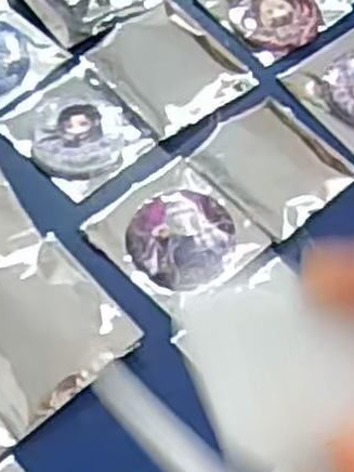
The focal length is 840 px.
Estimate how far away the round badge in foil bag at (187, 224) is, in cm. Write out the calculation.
Endpoints: (132, 184), (228, 279)
Actual size: about 9.3 cm
Apparent size = sqrt((228 - 132)^2 + (279 - 184)^2) = 135 px
Distance = focal length * actual size / apparent size = 840 * 9.3 / 135 = 57.9 cm
